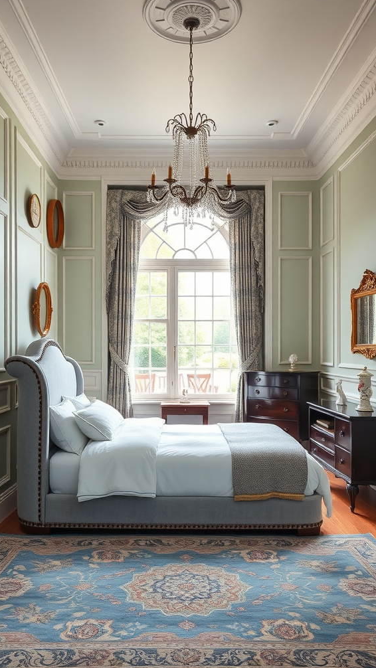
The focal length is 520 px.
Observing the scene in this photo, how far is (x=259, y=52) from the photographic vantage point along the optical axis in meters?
4.03

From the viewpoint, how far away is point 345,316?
515 cm

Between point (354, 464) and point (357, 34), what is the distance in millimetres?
3128

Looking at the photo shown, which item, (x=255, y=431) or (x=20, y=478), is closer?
(x=20, y=478)

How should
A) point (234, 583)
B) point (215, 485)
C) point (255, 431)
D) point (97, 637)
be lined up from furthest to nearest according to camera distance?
point (255, 431) → point (215, 485) → point (234, 583) → point (97, 637)

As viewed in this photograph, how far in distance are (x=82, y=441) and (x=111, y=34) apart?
293 cm

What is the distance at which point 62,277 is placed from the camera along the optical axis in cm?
604

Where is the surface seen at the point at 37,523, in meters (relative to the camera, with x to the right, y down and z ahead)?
(-0.98, 1.24, 3.38)

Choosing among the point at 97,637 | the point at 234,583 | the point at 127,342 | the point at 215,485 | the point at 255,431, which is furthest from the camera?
the point at 127,342

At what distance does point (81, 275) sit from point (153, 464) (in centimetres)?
329

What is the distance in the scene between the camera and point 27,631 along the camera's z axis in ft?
7.29

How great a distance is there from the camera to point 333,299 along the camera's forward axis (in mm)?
5499

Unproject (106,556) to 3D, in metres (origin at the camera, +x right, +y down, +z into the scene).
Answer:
(-0.48, 1.31, 3.04)

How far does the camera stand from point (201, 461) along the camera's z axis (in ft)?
11.1

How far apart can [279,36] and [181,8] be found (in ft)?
2.60

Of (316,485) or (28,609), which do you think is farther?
(316,485)

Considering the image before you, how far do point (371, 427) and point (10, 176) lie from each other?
3.42m

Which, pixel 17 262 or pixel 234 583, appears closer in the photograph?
pixel 234 583

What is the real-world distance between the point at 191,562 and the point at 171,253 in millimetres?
4170

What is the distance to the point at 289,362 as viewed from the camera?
6.09m

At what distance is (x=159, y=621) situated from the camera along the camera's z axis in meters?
2.31

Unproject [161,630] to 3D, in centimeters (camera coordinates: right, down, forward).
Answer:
(-12, 128, 223)

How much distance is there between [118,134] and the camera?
561cm
